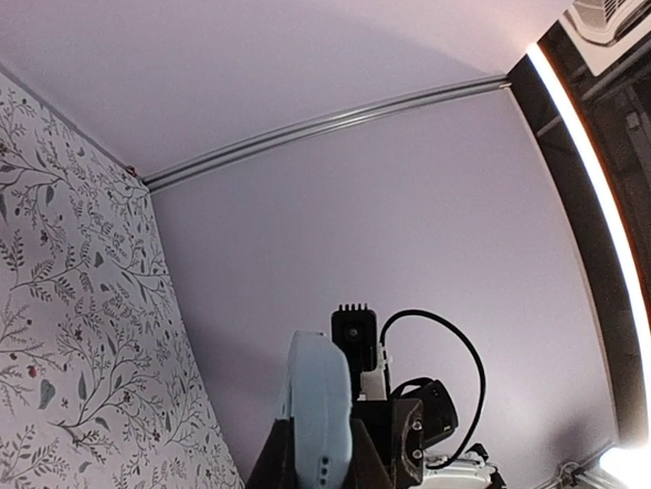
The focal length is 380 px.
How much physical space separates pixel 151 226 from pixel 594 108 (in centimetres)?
299.5

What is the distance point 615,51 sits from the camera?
135.2cm

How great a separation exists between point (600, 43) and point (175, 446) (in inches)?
92.20

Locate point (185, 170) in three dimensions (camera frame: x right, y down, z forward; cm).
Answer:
(-31.0, -16.3, 78.5)

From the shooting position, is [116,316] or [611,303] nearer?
[116,316]

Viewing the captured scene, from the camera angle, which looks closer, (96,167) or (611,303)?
(96,167)

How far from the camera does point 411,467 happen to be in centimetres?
22.1

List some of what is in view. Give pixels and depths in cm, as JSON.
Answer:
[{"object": "case", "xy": [318, 387], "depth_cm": 7.4}]

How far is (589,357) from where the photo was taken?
30.85 inches

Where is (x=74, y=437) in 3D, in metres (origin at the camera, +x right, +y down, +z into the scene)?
(-0.234, 0.182, 0.267)

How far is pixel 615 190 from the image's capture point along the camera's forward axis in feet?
5.427

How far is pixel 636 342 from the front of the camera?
199.2cm

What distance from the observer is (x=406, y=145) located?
842 mm

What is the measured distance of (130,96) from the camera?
488mm

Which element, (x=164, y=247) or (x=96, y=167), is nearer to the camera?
(x=96, y=167)

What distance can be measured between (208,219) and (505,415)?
0.815 m

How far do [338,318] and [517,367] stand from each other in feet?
2.272

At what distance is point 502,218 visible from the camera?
828 millimetres
